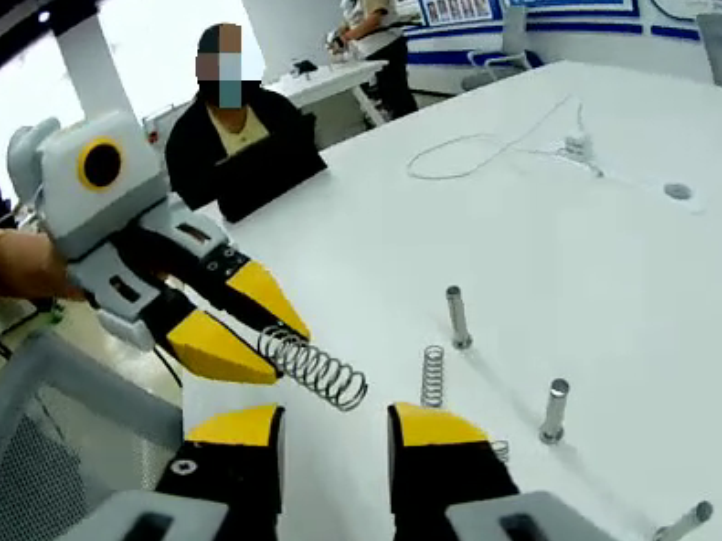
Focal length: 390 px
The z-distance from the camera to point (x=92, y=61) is 3393mm.
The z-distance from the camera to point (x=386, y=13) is 2136mm.
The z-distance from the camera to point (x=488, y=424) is 244mm.
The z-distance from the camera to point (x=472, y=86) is 2492mm.
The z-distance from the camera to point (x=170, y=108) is 4030mm.
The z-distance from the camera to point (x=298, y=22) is 4080mm.
